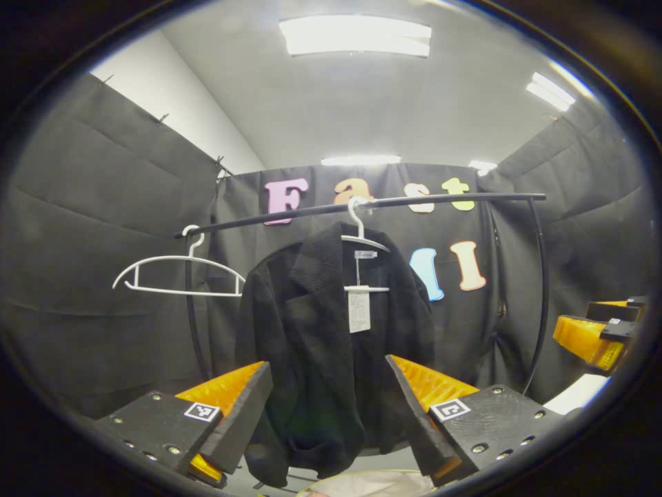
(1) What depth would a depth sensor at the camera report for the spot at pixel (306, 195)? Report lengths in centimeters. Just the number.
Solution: 140.9
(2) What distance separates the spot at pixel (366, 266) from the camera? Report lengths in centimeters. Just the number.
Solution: 44.6
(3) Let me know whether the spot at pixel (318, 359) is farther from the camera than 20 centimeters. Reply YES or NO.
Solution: YES
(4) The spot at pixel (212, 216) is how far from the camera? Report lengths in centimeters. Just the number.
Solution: 133.3
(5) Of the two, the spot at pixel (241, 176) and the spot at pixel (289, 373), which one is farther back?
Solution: spot at pixel (241, 176)
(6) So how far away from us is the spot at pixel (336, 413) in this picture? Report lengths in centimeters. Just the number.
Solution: 28.1
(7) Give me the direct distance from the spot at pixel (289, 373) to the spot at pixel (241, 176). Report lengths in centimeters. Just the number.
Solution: 160.9
